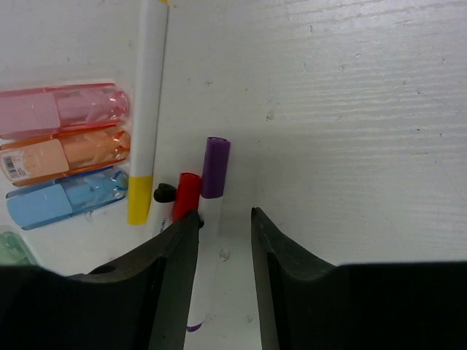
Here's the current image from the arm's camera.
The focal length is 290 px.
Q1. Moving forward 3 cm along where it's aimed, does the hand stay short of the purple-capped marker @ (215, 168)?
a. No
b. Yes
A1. a.

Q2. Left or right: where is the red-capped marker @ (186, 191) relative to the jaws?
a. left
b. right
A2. a.

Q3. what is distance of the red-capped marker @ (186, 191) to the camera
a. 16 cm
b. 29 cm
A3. a.

